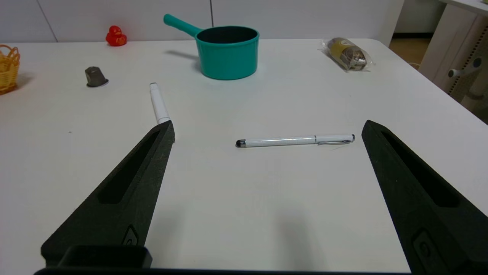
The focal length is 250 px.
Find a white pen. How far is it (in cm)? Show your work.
Position in the image: (295, 141)
Edge pixels: (235, 144), (354, 138)
Size in pixels = sqrt((354 - 235)**2 + (144 - 138)**2) = 119 px
Physical size ~ 14.6 cm
Distance = focal length * physical size / size in pixels = 250 * 14.6 / 119 = 30.7 cm
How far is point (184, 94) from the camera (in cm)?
40.8
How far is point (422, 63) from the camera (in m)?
1.374
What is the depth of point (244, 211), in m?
0.233
